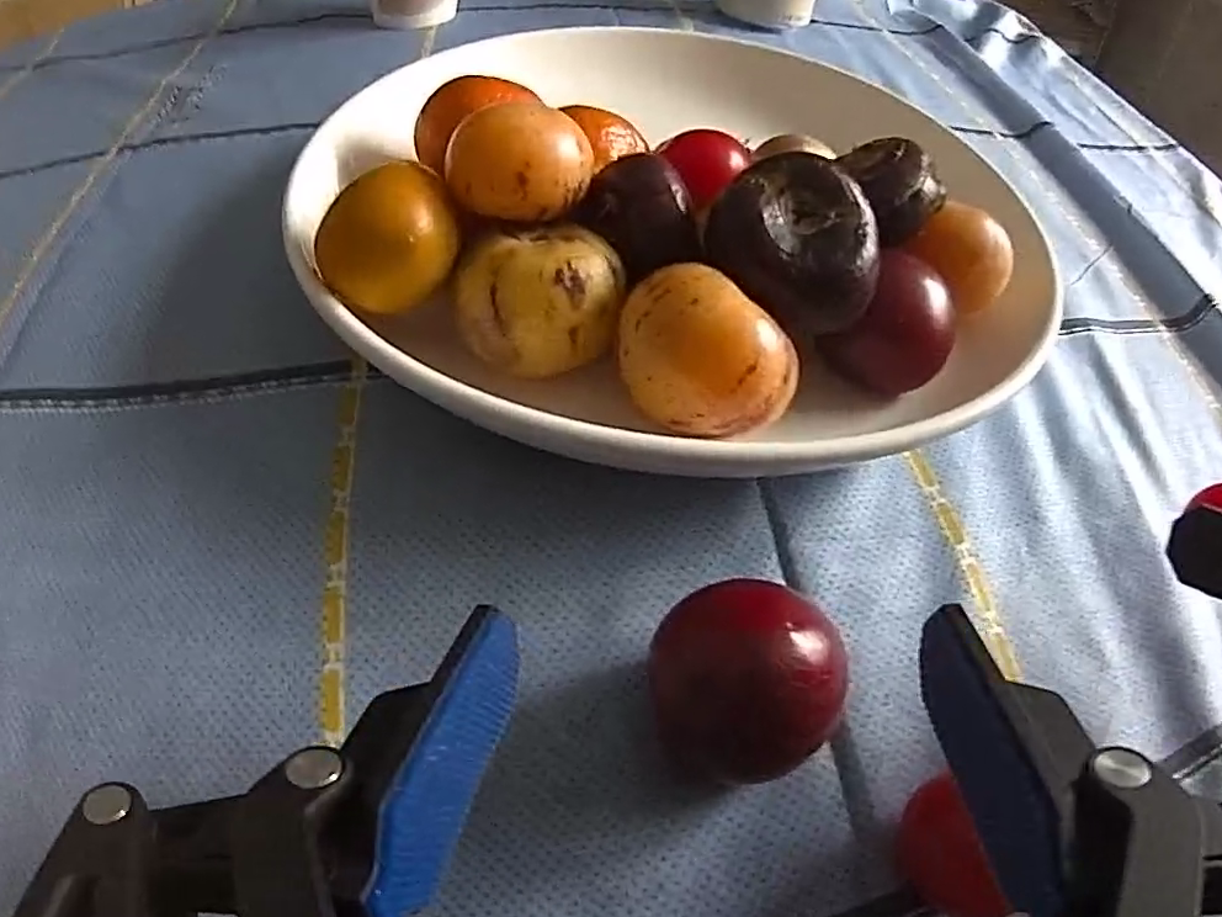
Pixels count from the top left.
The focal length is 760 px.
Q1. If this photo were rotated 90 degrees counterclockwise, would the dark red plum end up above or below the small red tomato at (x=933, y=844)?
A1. Below.

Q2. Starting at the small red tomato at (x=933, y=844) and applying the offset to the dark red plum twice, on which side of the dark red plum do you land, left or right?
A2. Left.

